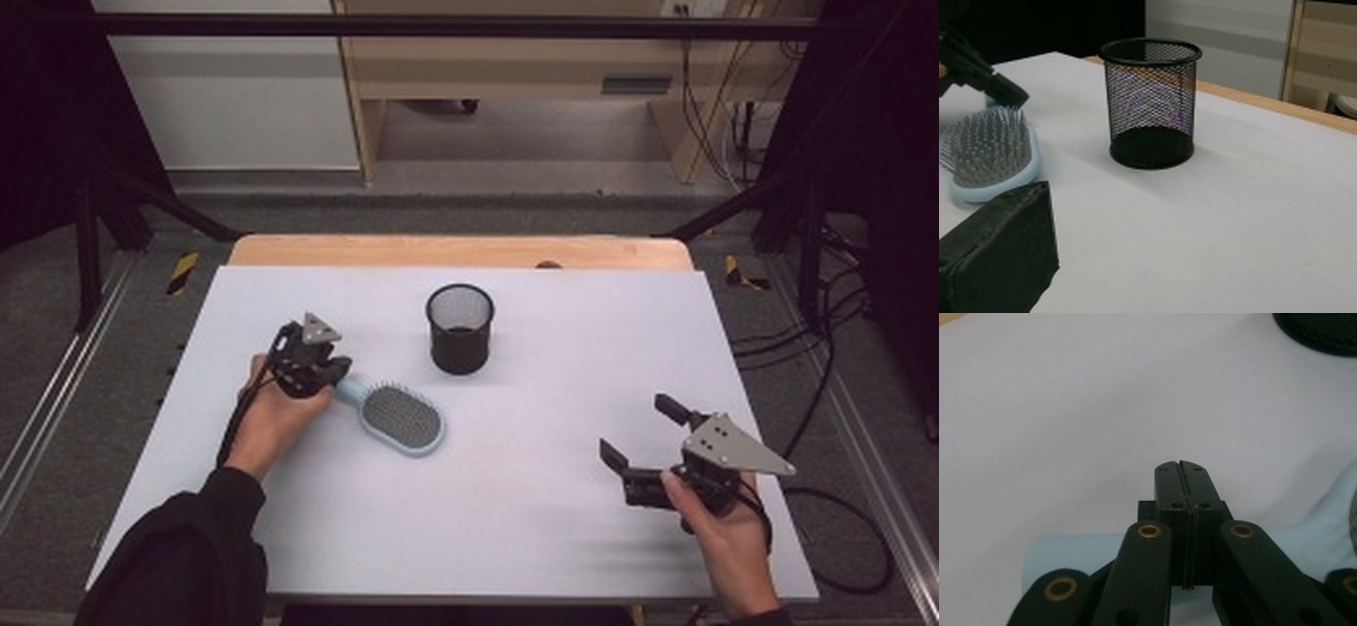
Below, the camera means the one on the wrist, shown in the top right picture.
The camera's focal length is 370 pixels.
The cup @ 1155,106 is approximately 0.074 meters in width.
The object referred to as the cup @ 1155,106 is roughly 0.122 meters long.
